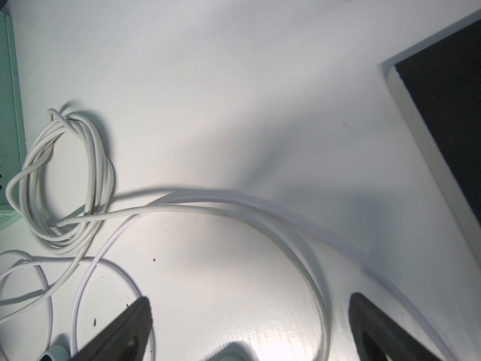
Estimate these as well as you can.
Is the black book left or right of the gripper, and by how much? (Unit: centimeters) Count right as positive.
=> +10.1
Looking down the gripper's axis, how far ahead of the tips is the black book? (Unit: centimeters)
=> 4.3
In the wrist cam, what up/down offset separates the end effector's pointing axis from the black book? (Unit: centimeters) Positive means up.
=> +8.5
